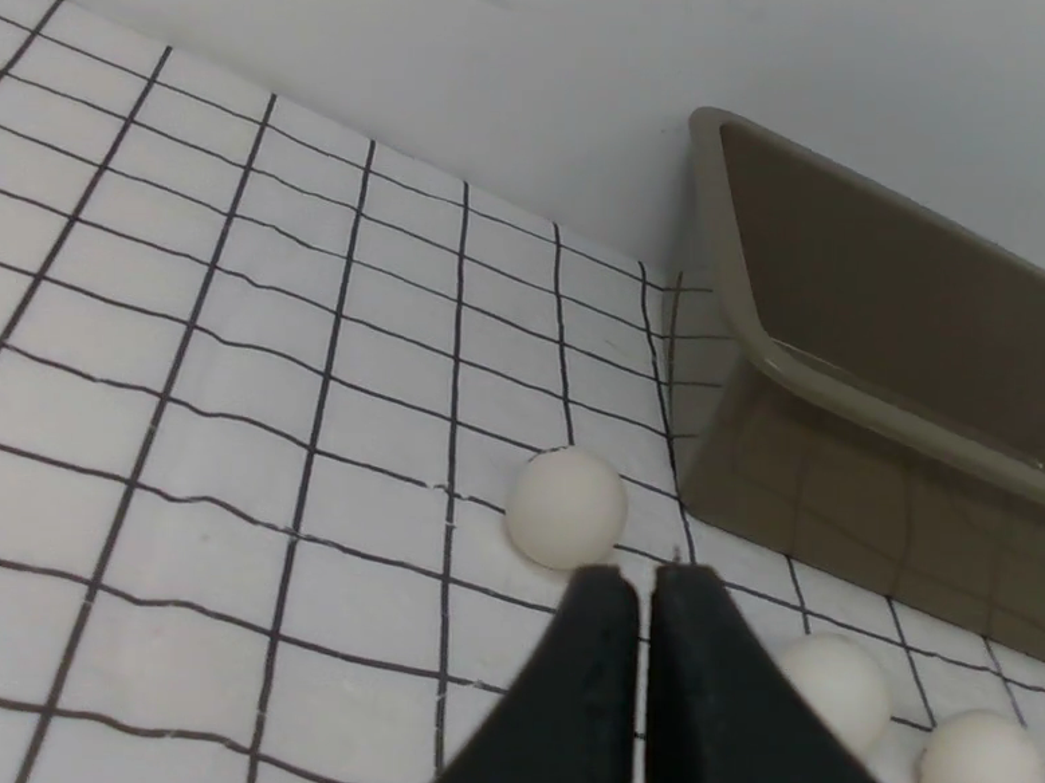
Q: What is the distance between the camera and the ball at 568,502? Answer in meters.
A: ~0.381 m
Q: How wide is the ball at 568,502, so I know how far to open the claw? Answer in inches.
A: ~1.5 in
